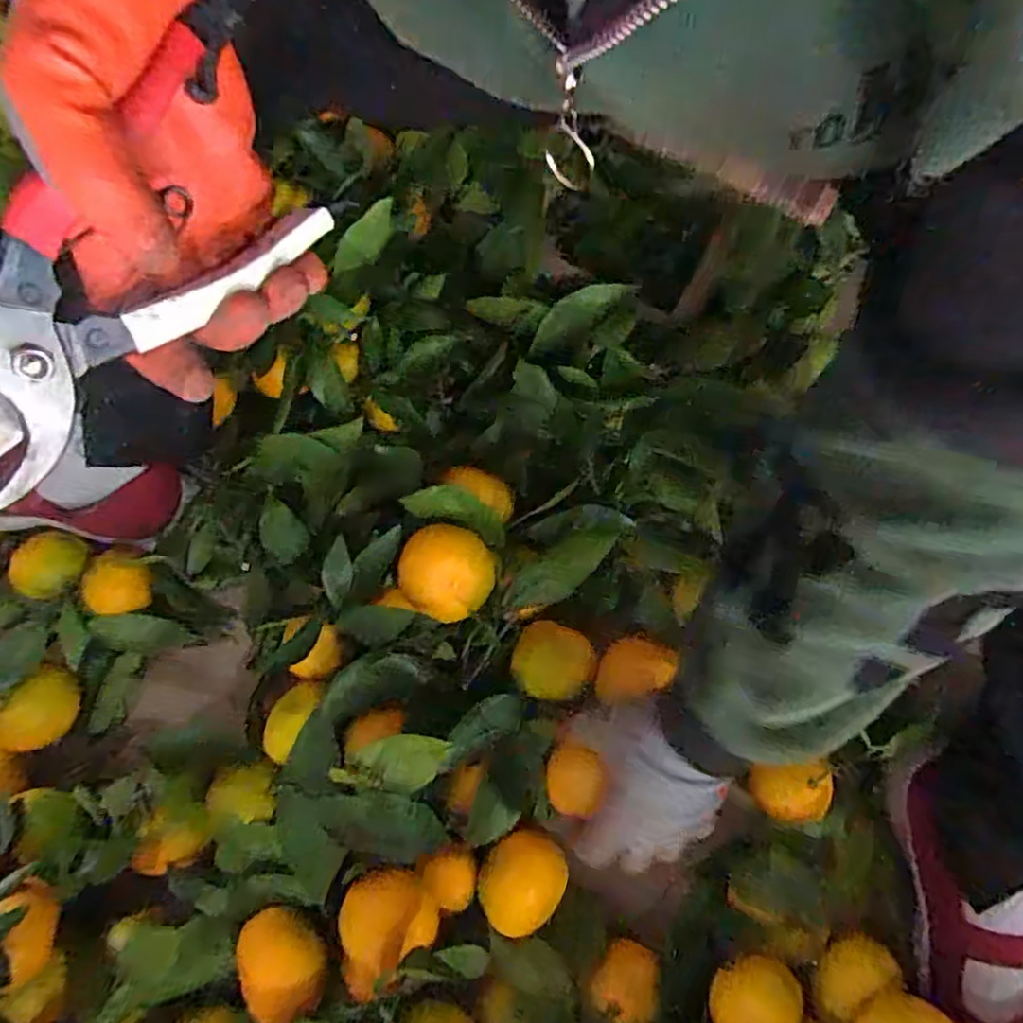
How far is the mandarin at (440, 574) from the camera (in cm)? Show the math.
Edges: (447, 524), (448, 624)
True size ≈ 7.2 cm
Size in the image = √((448 − 447)² + (624 − 524)²) = 100 px
Focal length ≈ 680 px
Depth = focal length × true size ÷ size in the image = 680 × 7.2 ÷ 100 = 49.0 cm
